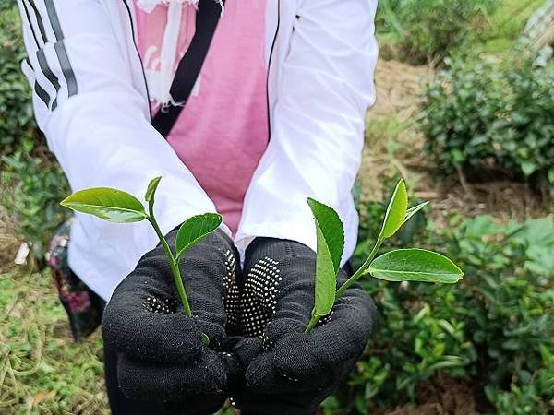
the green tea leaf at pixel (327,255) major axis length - 5cm
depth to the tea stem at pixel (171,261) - 61cm
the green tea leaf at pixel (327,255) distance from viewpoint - 57cm
